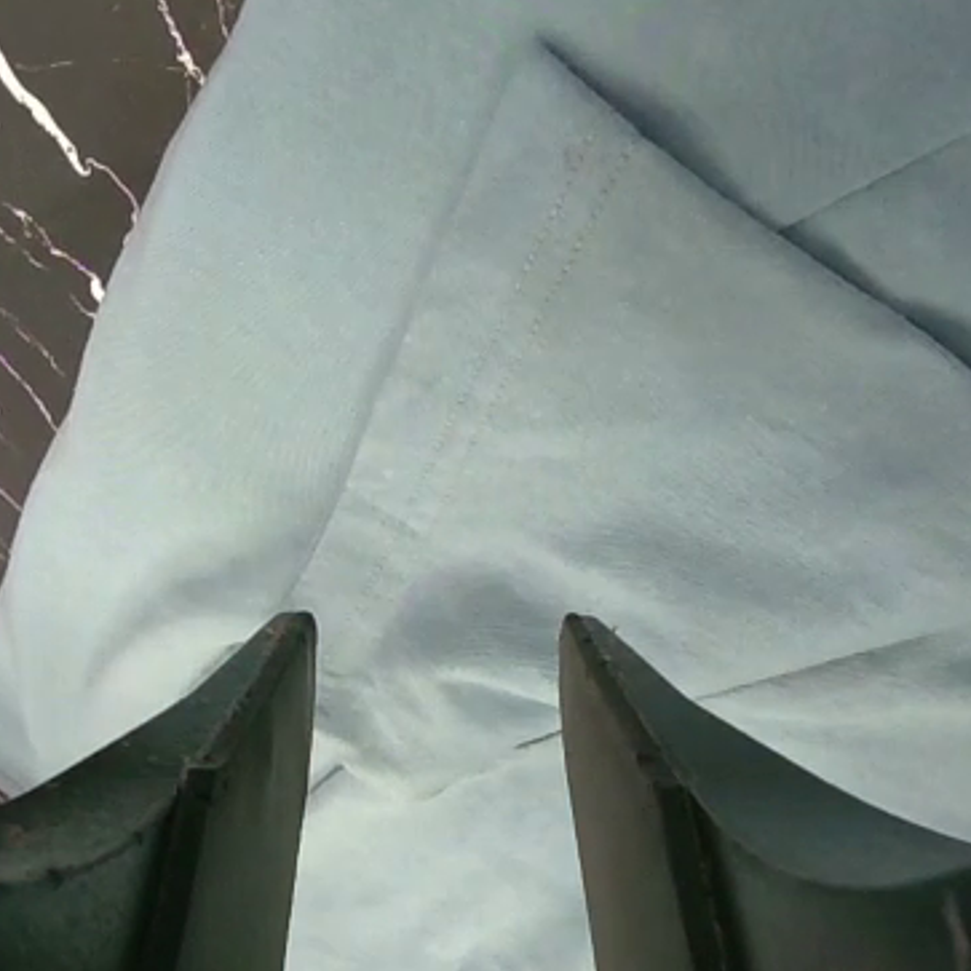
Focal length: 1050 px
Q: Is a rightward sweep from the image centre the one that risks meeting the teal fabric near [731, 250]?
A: yes
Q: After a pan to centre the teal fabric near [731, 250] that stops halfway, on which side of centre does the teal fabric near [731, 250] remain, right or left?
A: right
